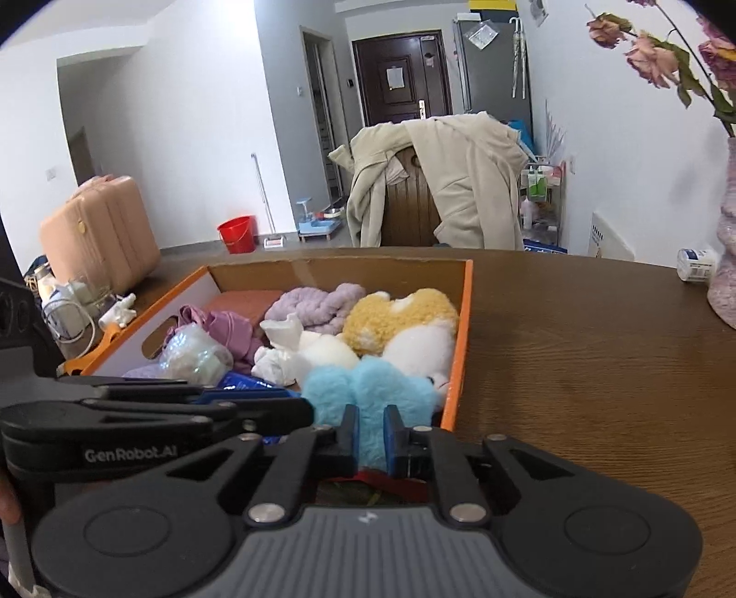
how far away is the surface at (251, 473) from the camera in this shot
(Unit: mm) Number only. 75
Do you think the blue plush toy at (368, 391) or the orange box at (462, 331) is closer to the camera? blue plush toy
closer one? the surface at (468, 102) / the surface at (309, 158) surface at (468, 102)
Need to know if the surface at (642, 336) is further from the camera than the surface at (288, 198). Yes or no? no
